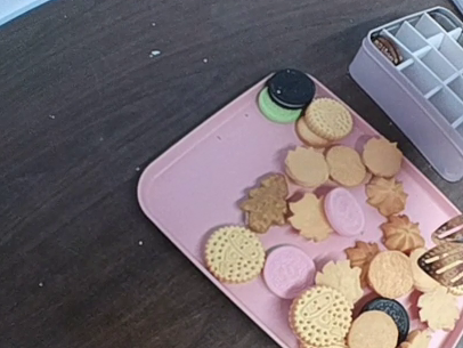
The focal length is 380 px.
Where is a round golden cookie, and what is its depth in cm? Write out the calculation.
Pixel: (235, 251)
Opposite edges: (205, 254), (265, 254)
Size in the image = 265 − 205 = 60 px
Physical size ≈ 4.7 cm
Distance from the camera = focal length × physical size ÷ size in the image = 380 × 4.7 ÷ 60 = 29.8 cm
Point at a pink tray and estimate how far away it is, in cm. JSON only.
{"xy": [192, 188], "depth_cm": 32.3}
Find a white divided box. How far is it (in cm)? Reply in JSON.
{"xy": [451, 95], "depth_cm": 36.2}
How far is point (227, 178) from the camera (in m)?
0.33
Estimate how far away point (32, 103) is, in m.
0.32
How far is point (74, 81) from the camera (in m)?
0.34
